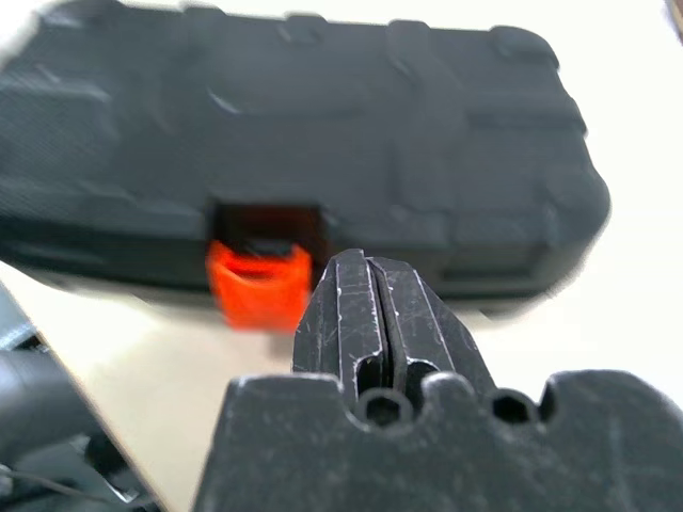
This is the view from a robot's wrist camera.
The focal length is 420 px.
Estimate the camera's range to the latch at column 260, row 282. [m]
0.136 m.

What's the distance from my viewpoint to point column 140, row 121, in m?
0.156 m.

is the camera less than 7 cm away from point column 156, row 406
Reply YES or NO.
NO.

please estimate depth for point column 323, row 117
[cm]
16.2 cm.

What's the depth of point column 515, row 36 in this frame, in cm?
20.0 cm.

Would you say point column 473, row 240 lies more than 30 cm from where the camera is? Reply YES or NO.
NO.

